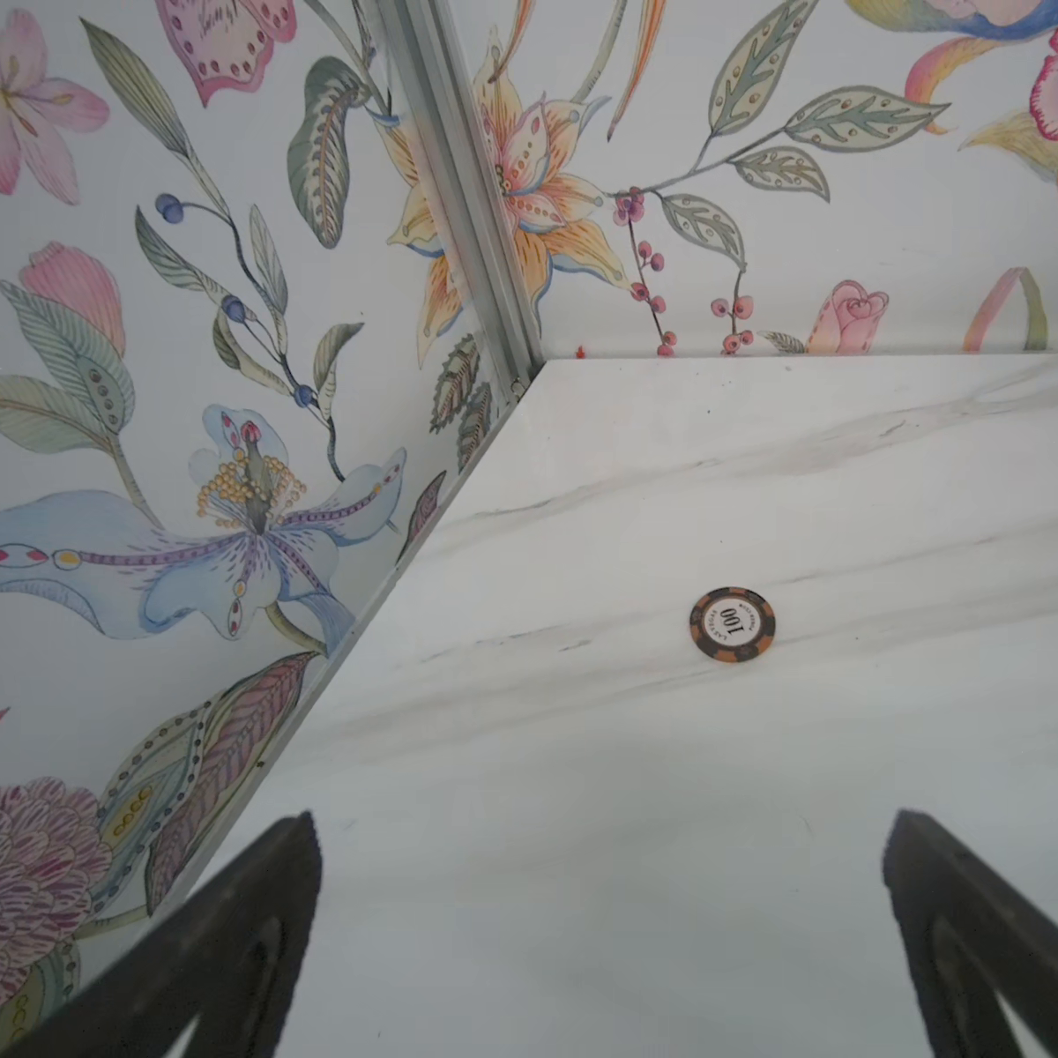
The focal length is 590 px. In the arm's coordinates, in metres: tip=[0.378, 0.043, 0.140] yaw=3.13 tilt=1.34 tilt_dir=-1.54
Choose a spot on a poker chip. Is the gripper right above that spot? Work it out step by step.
Poker chip: pixel (732, 626)
Going straight down, the gripper lands at: (684, 1043)
Gap right in the image ≈ 0.037 m
Gap up in the image ≈ 0.143 m
Image right, in the arm's axes = (cos(yaw), sin(yaw)) = (cos(3.13), sin(3.13)) = (-1.000, 0.012)
Image up, in the arm's axes = (-sin(yaw), cos(yaw)) = (-0.012, -1.000)
Move = gap right × image right + gap up × image up = 0.037 × (-1.000, 0.012) + 0.143 × (-0.012, -1.000) = (-0.039, -0.143) m
Target = tip + move = (0.378, 0.043) + (-0.039, -0.143) = (0.339, -0.100) m
Distance to move = √((-0.039)² + (-0.143)²) = 0.148 m
Lined up (within 0.02 m)? 0.148 ≥ 0.02, so no
